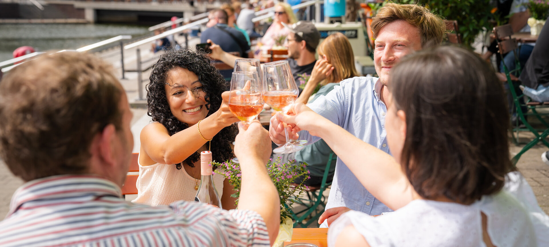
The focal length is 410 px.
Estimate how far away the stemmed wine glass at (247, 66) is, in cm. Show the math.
Opposite edges: (233, 69), (261, 72)
True size ≈ 10.8 cm
Apparent size = sqrt((261 - 233)^2 + (72 - 69)^2) = 28 px
Depth = focal length * true size / apparent size = 410 * 10.8 / 28 = 158.1 cm
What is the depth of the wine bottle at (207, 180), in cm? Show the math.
Opposite edges: (204, 150), (215, 206)
True size ≈ 21.2 cm
Apparent size = sqrt((215 - 204)^2 + (206 - 150)^2) = 57 px
Depth = focal length * true size / apparent size = 410 * 21.2 / 57 = 152.5 cm
